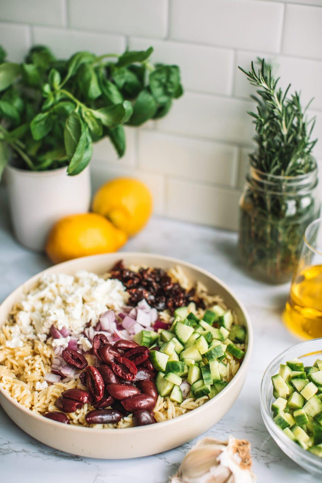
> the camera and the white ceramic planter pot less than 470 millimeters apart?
Nope.
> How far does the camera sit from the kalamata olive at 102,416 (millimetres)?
Approximately 636 millimeters.
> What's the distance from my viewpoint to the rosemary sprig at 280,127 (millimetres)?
It's roughly 743 millimeters from the lens.
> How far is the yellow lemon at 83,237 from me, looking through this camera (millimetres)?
Looks like 806 millimeters.
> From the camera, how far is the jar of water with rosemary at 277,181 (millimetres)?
It's about 761 millimeters away.
